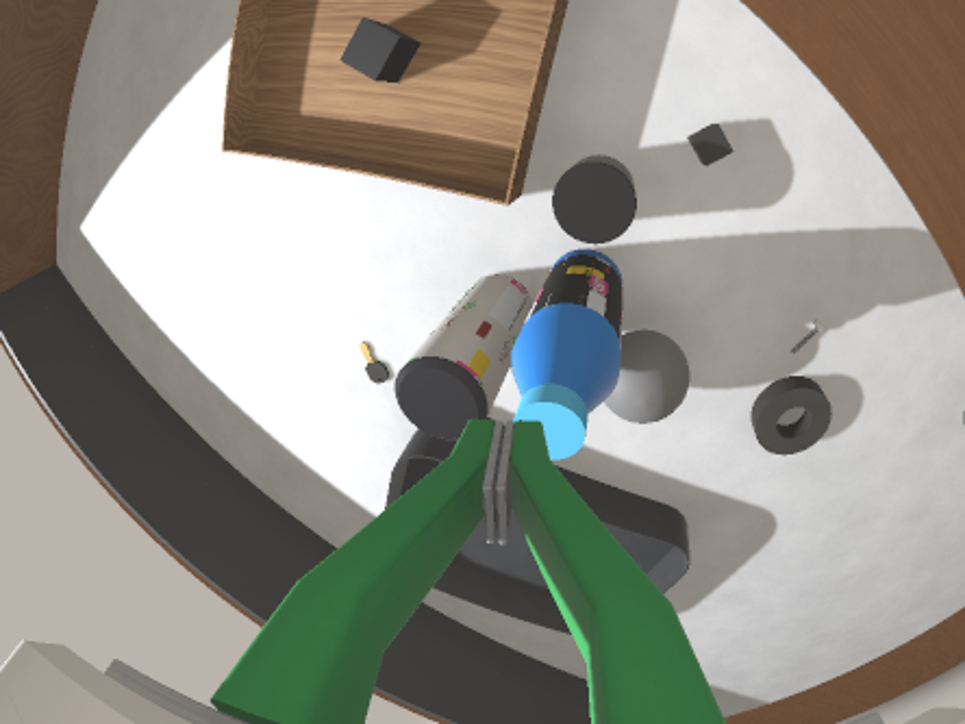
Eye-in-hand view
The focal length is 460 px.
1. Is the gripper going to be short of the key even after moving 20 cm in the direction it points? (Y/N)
Y
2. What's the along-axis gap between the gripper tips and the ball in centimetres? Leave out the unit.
15.8
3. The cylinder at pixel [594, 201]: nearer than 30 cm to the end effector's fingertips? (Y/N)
Y
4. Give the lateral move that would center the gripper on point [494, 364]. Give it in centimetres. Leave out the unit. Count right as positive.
-1.7
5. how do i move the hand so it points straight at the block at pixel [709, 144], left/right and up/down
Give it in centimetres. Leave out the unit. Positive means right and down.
(11.2, -10.0)
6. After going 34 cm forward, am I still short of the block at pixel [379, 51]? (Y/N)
N
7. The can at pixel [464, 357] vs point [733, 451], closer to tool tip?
can at pixel [464, 357]
